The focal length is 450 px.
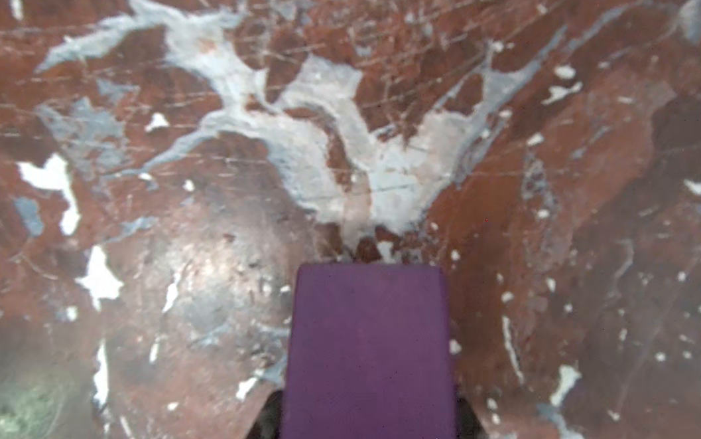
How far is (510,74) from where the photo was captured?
8.4 centimetres

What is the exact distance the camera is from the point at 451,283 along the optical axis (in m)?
0.10

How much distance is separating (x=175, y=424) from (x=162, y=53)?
0.08 m

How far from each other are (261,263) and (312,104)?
0.116 feet

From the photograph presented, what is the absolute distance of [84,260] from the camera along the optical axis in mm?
105

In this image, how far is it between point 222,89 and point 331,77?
2.2 centimetres

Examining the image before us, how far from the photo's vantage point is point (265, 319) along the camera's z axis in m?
0.11

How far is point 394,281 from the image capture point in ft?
0.29

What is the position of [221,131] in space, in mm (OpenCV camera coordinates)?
(-27, -17, 92)

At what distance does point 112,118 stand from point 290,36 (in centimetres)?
4.1

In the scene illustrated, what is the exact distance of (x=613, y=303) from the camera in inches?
3.93

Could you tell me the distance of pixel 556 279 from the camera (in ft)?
0.32

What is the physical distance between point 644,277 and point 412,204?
52mm

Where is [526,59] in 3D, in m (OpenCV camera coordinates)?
(0.034, -0.029, 0.083)

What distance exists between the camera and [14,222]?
10.3 centimetres

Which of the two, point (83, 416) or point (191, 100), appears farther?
point (83, 416)

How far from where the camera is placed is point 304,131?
91mm

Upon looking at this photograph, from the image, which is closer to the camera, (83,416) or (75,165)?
(75,165)

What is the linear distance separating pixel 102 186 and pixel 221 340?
0.138ft

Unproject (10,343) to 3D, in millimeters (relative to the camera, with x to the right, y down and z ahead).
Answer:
(-82, 27, 114)
